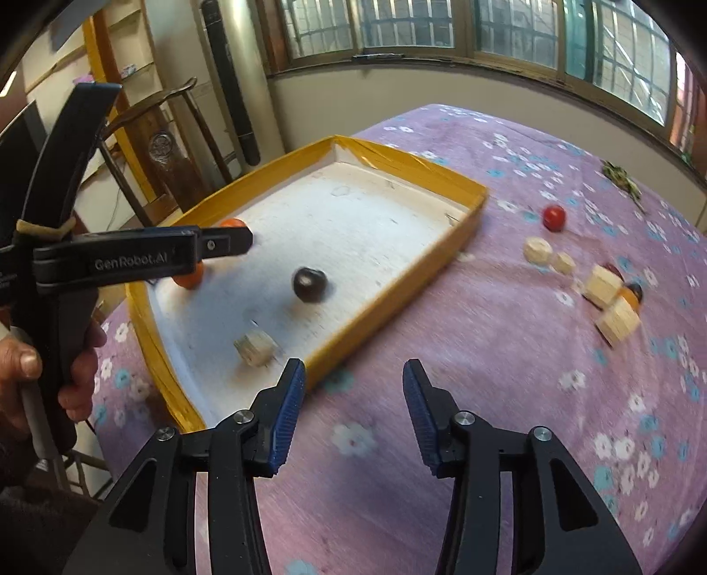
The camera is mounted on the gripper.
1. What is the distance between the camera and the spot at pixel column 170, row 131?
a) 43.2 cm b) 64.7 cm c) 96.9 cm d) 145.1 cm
b
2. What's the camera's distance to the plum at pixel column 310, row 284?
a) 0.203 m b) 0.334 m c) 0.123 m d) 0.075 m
a
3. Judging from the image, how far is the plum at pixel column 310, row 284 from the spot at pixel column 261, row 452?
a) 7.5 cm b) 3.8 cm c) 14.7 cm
c
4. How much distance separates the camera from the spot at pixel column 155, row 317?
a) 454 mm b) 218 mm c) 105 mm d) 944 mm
b
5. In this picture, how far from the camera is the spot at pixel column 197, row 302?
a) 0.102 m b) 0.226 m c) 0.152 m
b
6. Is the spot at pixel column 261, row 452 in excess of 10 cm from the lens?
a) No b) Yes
a
